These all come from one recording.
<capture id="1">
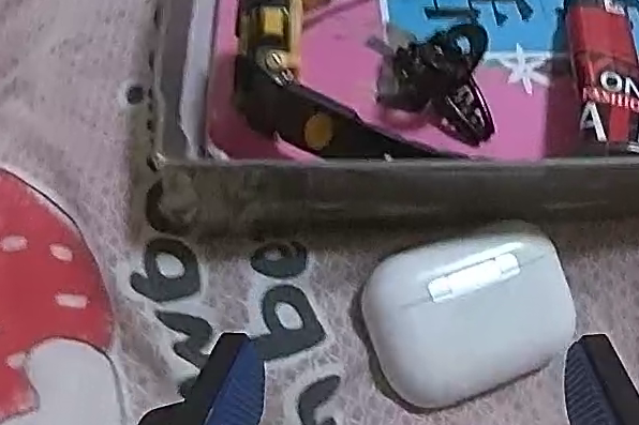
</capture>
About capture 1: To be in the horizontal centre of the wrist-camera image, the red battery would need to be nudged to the left.
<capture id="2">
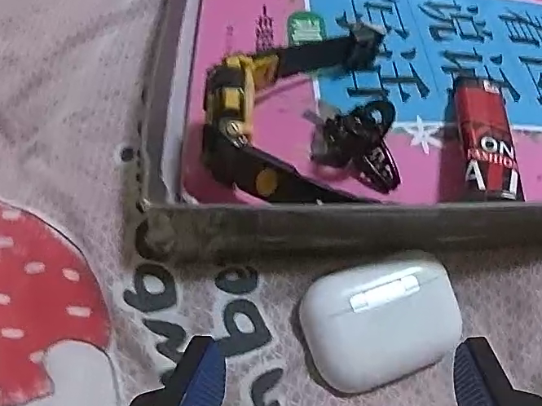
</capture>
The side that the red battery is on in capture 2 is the right.
